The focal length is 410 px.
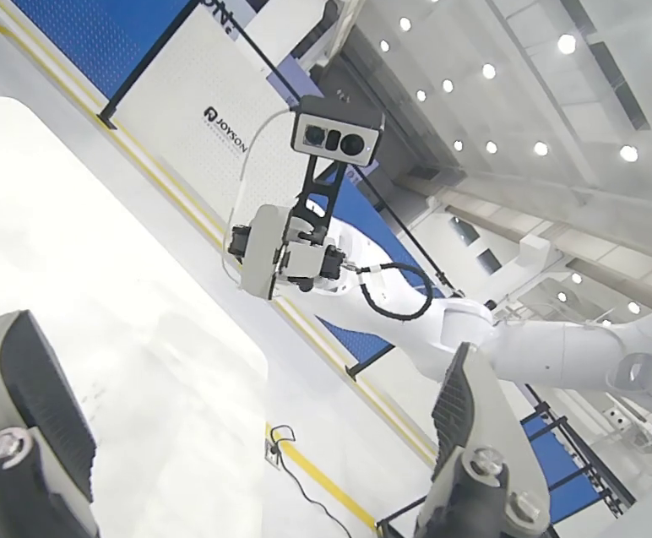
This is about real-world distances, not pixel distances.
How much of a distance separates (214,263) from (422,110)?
546.3 centimetres

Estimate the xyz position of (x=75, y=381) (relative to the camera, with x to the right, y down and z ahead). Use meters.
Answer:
(-0.220, 0.097, 0.317)

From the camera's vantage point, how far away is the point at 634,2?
4.251 meters

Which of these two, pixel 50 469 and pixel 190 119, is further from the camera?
pixel 190 119

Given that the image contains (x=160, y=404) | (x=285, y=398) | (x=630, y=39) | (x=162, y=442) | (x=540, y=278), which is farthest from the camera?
(x=540, y=278)

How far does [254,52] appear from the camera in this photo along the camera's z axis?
2.994 metres

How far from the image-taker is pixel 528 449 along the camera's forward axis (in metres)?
0.095

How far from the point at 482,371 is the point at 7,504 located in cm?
11.4

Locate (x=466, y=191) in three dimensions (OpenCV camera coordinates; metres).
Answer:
(2.185, -1.195, 6.953)

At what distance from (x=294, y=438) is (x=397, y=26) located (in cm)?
664.1

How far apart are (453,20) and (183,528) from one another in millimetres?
6879

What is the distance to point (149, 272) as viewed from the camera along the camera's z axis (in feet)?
1.893

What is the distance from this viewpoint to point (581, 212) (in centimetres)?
600.5

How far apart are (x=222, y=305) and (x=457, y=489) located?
2.537m

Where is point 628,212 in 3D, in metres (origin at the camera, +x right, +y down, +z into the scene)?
(3.681, -0.673, 5.489)

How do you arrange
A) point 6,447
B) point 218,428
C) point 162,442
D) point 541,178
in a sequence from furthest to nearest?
1. point 541,178
2. point 218,428
3. point 162,442
4. point 6,447

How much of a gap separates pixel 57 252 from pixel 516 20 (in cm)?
625.5

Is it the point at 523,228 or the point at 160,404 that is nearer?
the point at 160,404

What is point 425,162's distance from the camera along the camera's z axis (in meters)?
7.427

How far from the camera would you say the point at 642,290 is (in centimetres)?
497.4

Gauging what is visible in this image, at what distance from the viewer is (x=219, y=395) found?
519 mm

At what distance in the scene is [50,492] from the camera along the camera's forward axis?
0.063 meters

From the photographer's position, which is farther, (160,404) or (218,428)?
(218,428)
